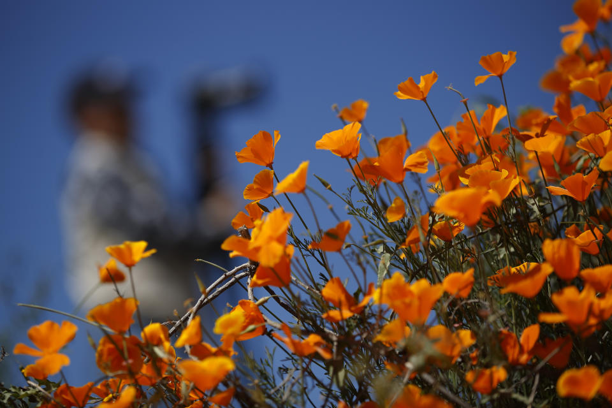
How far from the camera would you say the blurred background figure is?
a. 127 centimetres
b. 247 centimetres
b
